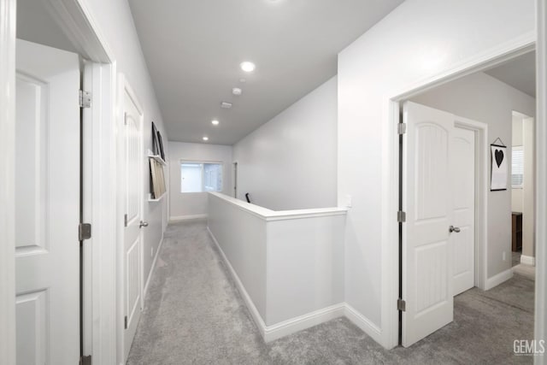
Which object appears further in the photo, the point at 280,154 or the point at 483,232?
the point at 280,154

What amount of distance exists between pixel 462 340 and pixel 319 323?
116 cm

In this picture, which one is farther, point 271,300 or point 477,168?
point 477,168

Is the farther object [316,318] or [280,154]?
[280,154]

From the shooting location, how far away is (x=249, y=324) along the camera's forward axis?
6.23 ft

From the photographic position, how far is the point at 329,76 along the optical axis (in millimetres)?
2738

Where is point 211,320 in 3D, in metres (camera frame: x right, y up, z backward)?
(-0.58, -1.29, -1.95)

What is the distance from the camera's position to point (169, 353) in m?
1.57

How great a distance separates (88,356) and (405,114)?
2.66m

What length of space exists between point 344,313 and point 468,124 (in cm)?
252

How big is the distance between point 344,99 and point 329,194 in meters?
1.27

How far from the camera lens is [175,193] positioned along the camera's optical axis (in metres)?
7.00

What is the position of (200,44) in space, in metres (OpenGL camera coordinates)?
(-0.73, 1.38, -2.08)

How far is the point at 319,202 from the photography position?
308 centimetres

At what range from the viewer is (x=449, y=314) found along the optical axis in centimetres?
193

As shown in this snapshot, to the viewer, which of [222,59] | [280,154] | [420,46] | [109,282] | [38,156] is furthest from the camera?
[280,154]

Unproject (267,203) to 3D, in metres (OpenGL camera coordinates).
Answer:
(-0.13, -0.48, -4.86)

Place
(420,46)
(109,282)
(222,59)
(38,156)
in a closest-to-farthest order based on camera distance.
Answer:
(38,156)
(109,282)
(420,46)
(222,59)

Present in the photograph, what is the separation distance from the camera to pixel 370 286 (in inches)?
71.7

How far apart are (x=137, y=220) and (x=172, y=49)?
1.75 m

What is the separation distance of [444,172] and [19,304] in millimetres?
2925

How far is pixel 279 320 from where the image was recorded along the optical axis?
5.85ft

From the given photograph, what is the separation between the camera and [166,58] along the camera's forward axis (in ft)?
7.59
